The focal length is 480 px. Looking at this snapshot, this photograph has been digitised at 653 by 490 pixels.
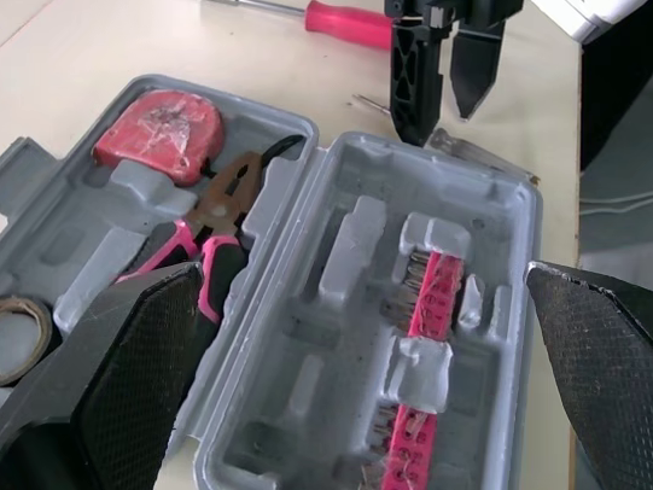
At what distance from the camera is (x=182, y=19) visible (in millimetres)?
359

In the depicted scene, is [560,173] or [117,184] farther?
[560,173]

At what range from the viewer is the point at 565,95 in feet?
1.127

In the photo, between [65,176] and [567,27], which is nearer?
[567,27]

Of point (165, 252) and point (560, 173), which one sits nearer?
point (165, 252)

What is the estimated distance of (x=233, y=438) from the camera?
0.621 feet

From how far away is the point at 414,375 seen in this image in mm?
206

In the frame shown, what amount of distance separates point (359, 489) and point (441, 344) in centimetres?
7.0

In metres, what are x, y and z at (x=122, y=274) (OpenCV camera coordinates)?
(-0.096, 0.014, 0.221)

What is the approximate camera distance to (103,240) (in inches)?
9.12

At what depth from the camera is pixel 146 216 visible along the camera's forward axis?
0.812ft

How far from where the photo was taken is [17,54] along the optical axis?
12.86 inches

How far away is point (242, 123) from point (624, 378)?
25.0 centimetres

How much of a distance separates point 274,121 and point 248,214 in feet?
0.221

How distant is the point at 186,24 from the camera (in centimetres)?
35.5

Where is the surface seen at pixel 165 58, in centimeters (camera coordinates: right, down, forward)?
(-11.4, -13.2, 33.3)
